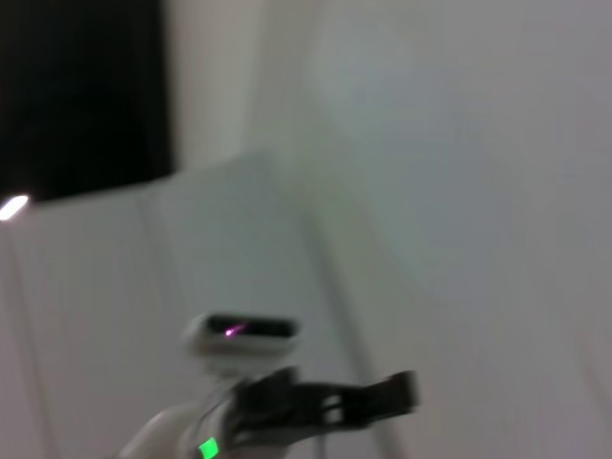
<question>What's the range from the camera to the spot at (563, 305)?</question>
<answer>0.531 meters</answer>
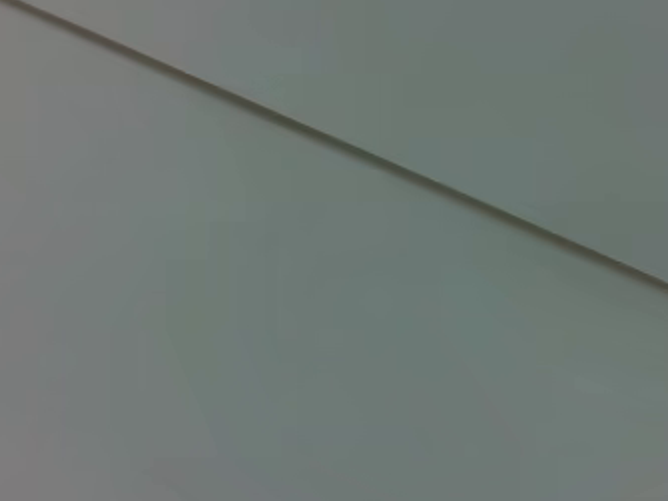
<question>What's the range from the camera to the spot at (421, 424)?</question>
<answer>0.488 meters</answer>
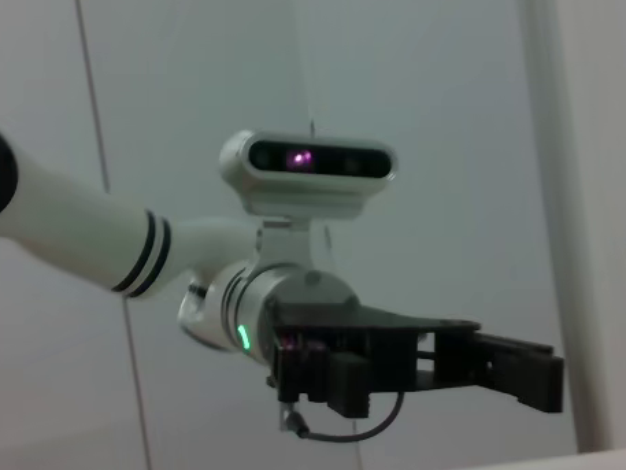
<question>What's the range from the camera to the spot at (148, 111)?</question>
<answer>1.522 meters</answer>
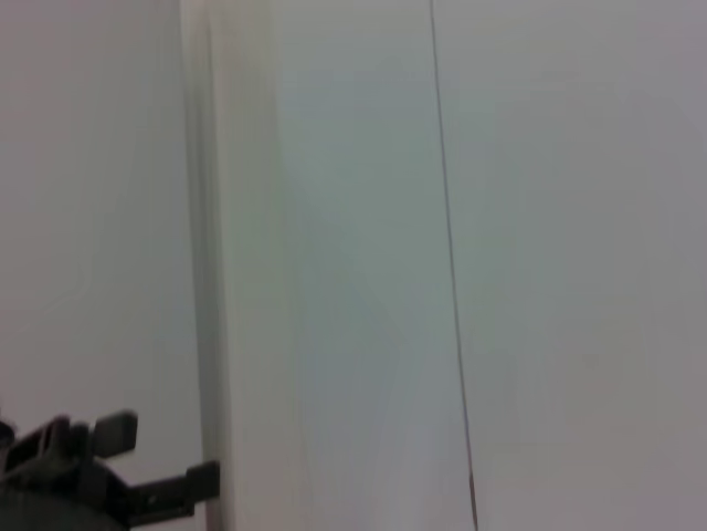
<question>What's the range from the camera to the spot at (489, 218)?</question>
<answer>0.569 meters</answer>
